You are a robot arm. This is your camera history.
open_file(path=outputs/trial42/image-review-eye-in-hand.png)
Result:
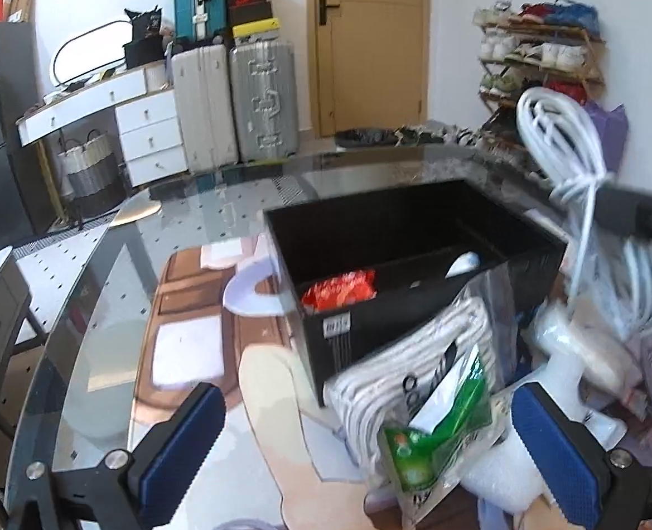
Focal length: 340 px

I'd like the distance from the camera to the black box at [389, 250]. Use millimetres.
288
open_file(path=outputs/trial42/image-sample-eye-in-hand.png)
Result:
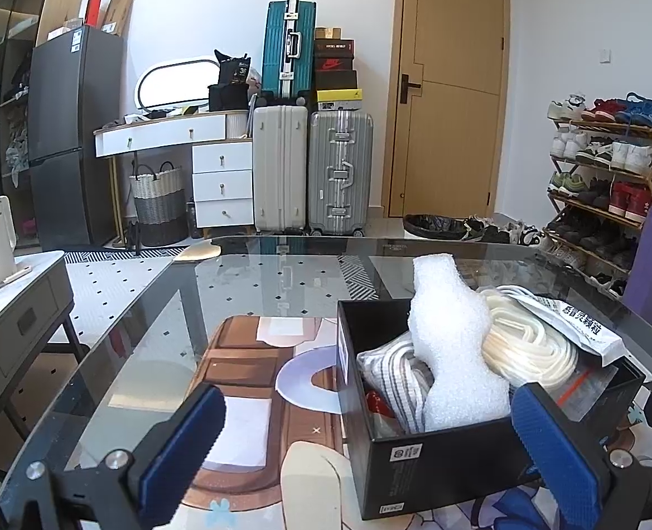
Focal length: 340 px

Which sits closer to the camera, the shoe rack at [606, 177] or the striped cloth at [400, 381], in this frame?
striped cloth
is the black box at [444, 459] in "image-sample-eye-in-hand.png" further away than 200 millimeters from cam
Nope.
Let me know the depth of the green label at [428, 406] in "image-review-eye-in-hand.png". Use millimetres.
122
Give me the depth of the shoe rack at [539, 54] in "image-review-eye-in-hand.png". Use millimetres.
1114
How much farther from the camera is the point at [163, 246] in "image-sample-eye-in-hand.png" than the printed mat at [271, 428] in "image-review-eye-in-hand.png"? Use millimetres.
1719
